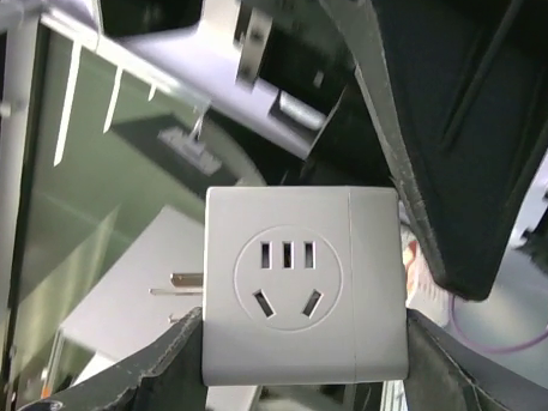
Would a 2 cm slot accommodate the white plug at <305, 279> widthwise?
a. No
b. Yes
a
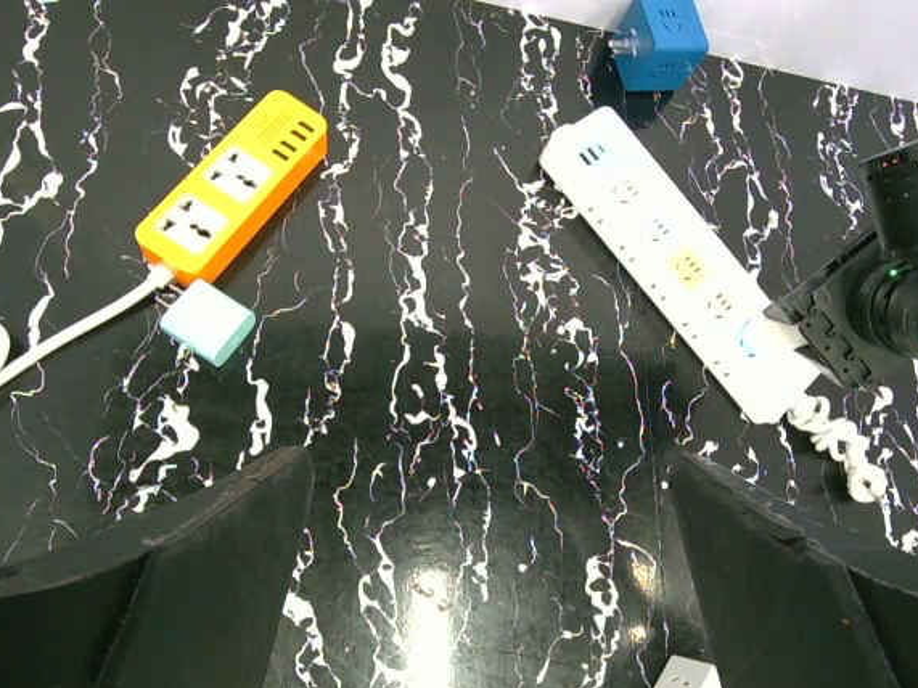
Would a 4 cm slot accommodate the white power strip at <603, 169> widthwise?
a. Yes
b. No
b
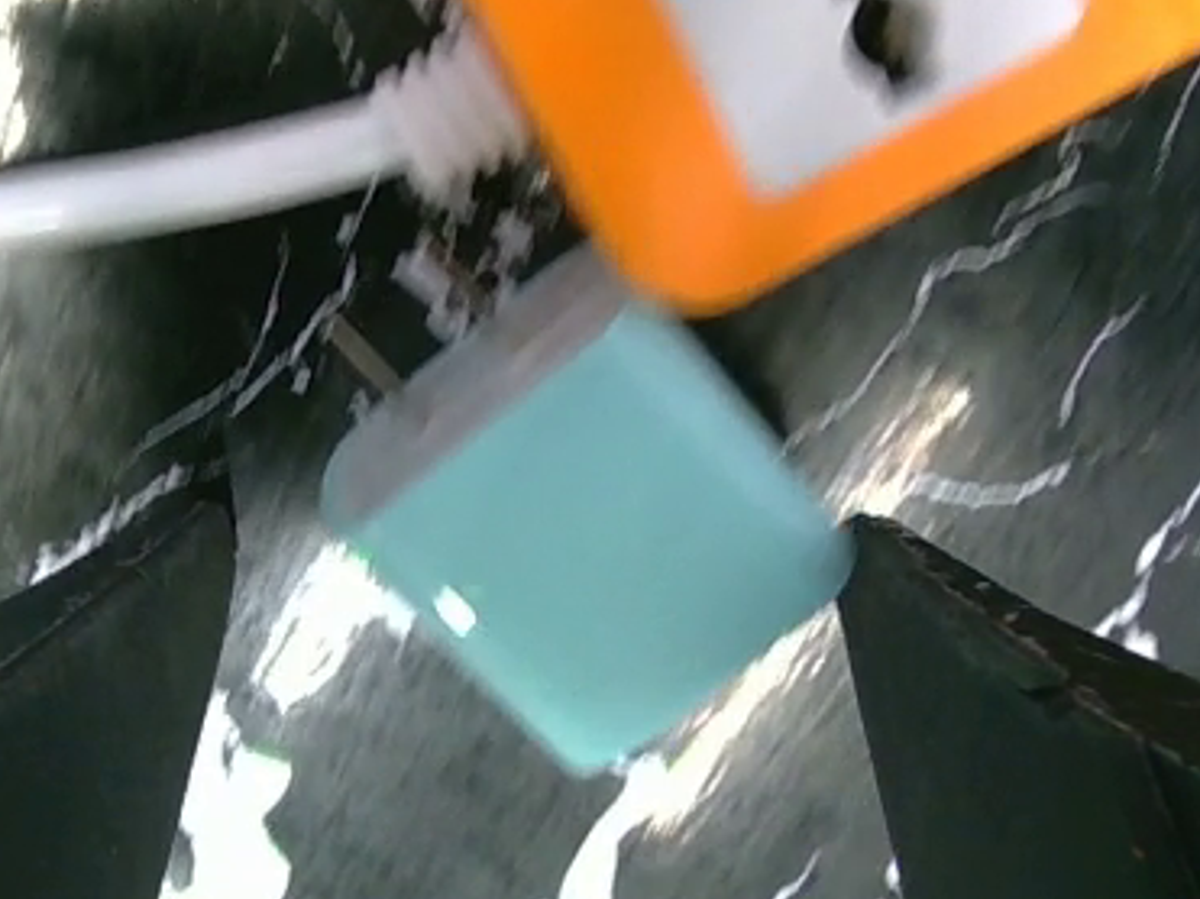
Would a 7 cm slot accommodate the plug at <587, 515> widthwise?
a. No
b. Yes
b
